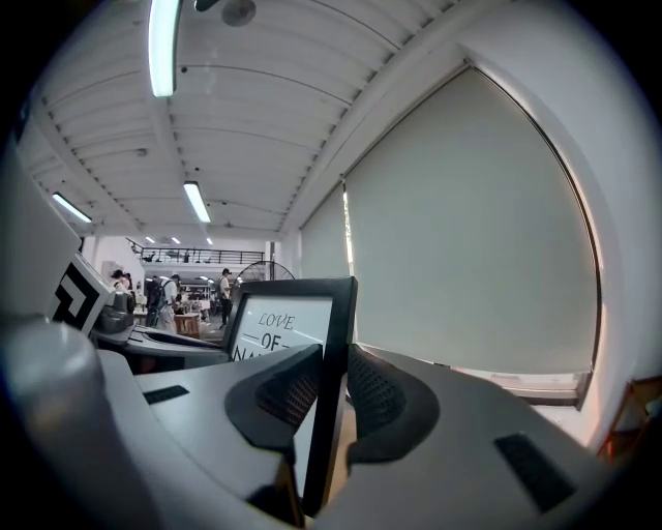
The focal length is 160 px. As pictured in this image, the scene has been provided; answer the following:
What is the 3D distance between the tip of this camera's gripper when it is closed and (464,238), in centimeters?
119.8

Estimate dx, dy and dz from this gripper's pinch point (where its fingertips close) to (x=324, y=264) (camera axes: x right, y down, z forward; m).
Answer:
(-0.150, -0.077, 2.580)

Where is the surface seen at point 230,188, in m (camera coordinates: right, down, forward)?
(-2.100, -1.567, 2.663)

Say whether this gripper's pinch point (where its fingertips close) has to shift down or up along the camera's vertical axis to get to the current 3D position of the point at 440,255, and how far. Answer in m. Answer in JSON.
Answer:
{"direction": "up", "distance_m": 0.133}

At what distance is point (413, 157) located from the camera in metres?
1.200

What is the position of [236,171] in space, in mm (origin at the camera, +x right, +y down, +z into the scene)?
(-1723, -1681, 2275)

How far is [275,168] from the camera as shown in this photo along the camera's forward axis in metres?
2.400

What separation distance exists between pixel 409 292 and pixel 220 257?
5284mm

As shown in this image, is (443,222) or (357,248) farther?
(357,248)

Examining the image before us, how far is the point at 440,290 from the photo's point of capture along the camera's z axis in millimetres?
1018

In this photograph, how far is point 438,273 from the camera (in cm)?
104.2

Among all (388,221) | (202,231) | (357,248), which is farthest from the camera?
(202,231)

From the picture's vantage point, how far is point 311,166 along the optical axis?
8.087 ft

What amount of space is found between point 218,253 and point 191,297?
166.5 cm

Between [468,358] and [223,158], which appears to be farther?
[223,158]

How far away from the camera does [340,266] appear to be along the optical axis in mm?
2223

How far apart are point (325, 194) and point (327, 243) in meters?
0.937

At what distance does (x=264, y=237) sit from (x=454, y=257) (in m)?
4.676

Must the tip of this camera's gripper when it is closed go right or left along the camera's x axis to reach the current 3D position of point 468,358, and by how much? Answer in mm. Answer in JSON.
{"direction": "right", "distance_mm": 917}

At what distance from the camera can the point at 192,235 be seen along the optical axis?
384.5 centimetres

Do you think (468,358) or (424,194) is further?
(424,194)

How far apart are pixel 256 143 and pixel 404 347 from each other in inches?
124.58

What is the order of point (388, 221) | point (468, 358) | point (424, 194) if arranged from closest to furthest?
point (468, 358) < point (424, 194) < point (388, 221)

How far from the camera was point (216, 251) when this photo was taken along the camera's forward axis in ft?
14.224

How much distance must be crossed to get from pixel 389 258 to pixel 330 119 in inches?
77.55

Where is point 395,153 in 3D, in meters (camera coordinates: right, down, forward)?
(0.652, -1.177, 1.375)

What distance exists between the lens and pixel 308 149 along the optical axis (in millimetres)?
2112
